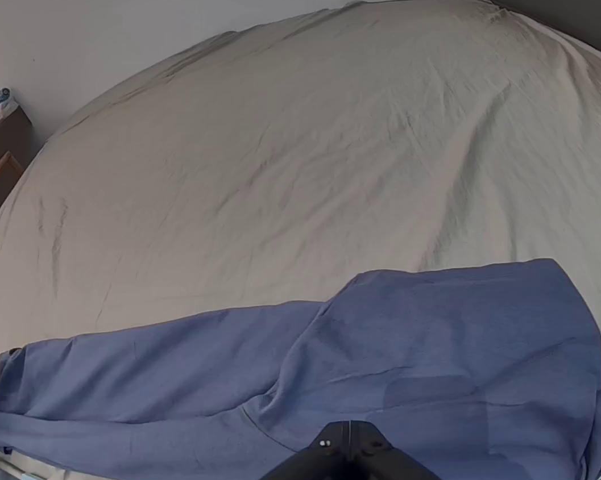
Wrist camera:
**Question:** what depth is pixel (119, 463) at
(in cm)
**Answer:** 18.6

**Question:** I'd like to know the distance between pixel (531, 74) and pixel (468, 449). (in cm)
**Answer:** 61.8

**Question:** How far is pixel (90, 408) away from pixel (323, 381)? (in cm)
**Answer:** 22.3

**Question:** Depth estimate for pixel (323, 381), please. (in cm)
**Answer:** 18.7

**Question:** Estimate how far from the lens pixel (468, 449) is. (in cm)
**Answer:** 12.7

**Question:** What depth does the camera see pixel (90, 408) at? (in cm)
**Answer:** 23.0

